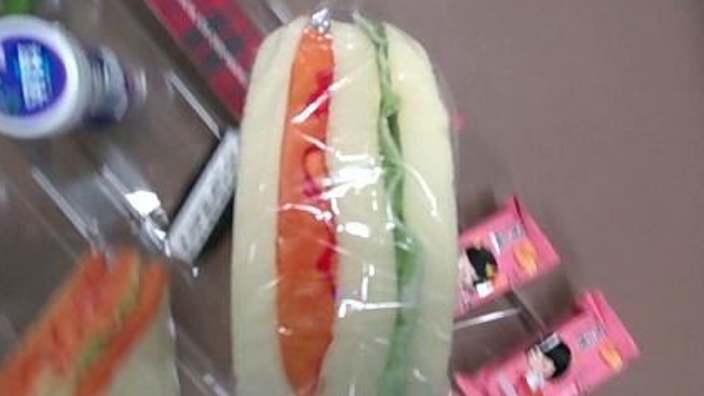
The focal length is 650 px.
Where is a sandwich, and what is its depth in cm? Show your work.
Location: (346, 199)
Opposite edges: (233, 293), (455, 293)
Size in pixels = 455 - 233 = 222 px
Real size ~ 4.8 cm
Depth = focal length * real size / size in pixels = 650 * 4.8 / 222 = 14.1 cm
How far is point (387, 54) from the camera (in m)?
0.166
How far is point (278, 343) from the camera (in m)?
0.129
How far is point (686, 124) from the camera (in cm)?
52.1
